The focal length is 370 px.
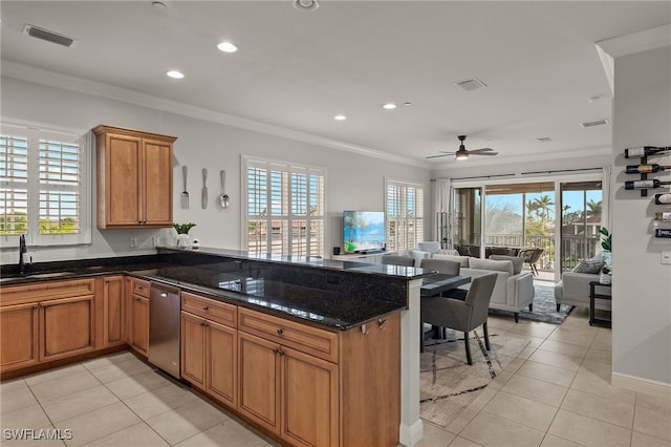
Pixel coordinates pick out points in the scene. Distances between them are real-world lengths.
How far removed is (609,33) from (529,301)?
12.7 feet

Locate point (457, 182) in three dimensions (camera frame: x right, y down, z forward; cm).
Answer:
(314, -107, 957)

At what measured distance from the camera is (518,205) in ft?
30.2

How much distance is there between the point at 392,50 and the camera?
10.6 feet

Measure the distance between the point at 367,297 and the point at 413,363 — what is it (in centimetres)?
51

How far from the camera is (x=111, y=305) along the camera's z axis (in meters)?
3.87

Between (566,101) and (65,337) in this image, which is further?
(566,101)

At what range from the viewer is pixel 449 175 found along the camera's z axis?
382 inches

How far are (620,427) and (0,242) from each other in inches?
214

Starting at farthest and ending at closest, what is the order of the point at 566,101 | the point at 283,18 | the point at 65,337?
the point at 566,101 → the point at 65,337 → the point at 283,18

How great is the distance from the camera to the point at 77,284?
11.8ft

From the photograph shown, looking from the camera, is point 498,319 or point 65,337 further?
point 498,319

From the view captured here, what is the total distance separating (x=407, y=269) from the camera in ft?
8.77

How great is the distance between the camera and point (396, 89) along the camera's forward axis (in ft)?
13.8

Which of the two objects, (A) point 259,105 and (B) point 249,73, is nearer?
(B) point 249,73

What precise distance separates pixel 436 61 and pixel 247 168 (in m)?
3.15

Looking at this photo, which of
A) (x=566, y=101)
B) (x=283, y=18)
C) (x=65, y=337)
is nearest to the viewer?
(x=283, y=18)

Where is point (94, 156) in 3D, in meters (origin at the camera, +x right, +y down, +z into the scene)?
(-2.67, -0.74, 4.12)

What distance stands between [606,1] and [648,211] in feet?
5.45

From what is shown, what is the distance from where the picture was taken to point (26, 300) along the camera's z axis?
3.31 m

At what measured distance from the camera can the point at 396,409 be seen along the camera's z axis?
2.36 meters

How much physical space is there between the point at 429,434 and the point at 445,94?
354cm

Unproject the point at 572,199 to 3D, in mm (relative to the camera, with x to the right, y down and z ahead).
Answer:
(5175, -514, 8102)
